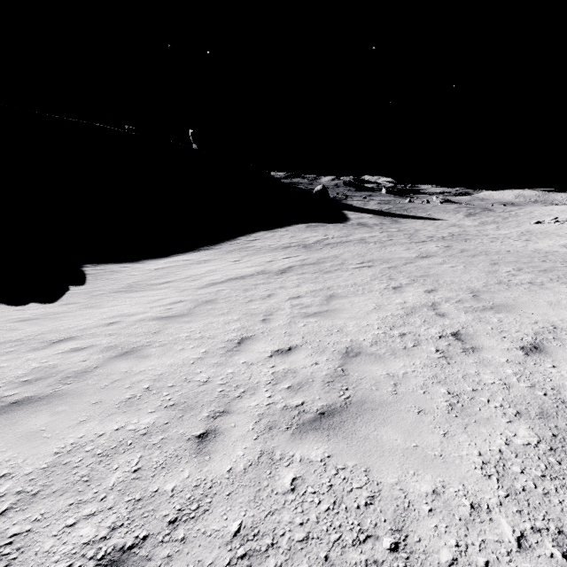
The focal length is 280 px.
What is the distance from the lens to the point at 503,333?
539 centimetres

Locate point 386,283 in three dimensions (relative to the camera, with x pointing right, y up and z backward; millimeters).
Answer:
(3692, 16, -10141)

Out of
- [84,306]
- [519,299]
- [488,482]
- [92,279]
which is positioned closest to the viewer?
[488,482]

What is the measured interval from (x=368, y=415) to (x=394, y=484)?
890 mm

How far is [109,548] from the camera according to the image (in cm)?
202

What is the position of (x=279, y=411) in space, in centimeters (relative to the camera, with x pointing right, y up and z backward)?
(-5, -157, -347)

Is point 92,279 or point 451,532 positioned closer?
point 451,532

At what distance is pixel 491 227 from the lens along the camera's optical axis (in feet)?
106

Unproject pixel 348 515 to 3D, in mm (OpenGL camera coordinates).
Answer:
(504, -1792, -2193)

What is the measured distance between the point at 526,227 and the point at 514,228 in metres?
1.02

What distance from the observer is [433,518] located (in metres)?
2.13

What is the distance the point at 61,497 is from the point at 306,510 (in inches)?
82.5

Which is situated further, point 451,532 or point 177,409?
point 177,409

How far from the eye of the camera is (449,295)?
8.18 m

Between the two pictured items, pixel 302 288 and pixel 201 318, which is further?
pixel 302 288

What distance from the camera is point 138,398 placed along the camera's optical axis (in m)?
3.89

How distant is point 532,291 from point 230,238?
24.1 meters

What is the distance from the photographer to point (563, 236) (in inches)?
822

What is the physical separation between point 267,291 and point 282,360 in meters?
5.84

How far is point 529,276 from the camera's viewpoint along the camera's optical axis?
9695mm

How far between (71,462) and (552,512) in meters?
4.18

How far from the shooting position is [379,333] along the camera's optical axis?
18.7 feet

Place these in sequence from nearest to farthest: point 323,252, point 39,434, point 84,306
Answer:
point 39,434 → point 84,306 → point 323,252
